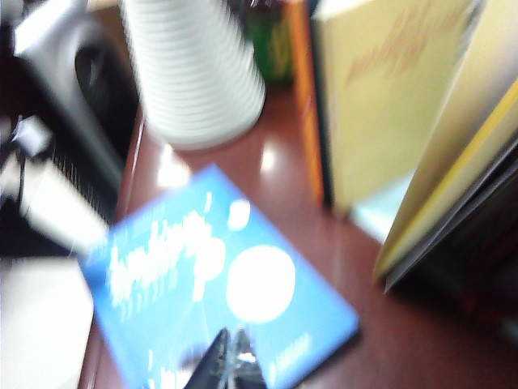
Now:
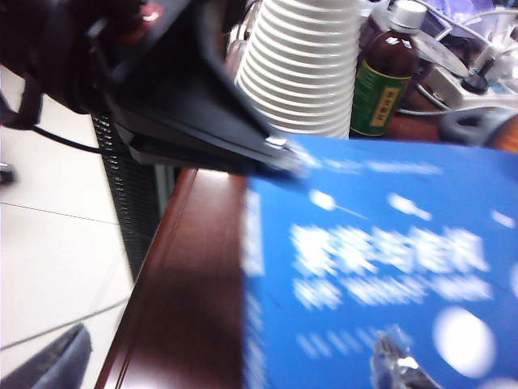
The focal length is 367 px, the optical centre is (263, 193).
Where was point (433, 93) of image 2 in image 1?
hidden
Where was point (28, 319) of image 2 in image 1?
hidden
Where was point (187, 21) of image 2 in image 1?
out of view
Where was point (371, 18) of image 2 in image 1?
out of view
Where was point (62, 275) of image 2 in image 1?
hidden
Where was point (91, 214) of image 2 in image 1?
hidden
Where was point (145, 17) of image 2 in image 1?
out of view
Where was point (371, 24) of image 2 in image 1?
out of view
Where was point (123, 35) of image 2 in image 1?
out of view
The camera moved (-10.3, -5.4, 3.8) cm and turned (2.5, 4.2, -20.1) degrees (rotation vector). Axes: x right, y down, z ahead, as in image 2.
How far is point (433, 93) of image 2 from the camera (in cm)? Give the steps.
In image 1: hidden, so can't triangulate
Depth ≈ 60.3 cm
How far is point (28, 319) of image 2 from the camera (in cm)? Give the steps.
In image 1: hidden, so can't triangulate
Depth ≈ 109.7 cm
